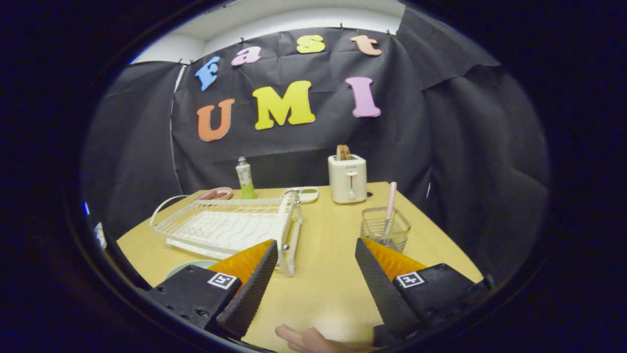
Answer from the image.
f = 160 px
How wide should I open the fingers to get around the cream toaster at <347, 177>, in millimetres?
It's about 133 mm across.
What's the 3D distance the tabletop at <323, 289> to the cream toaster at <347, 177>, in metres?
Roughly 0.42 m in a straight line.
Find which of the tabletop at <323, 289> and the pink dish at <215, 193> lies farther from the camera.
The pink dish is more distant.
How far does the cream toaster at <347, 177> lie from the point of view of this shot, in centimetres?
Roughly 54 cm from the viewpoint.
